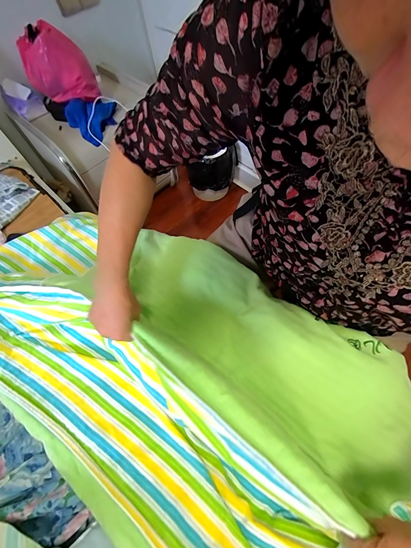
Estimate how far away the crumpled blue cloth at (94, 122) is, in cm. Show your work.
Endpoints: (67, 122), (117, 122)
True size ≈ 18.5 cm
Apparent size = 117 − 67 = 50 px
Focal length ≈ 250 px
Distance = focal length × true size / apparent size = 250 × 18.5 / 50 = 92.5 cm
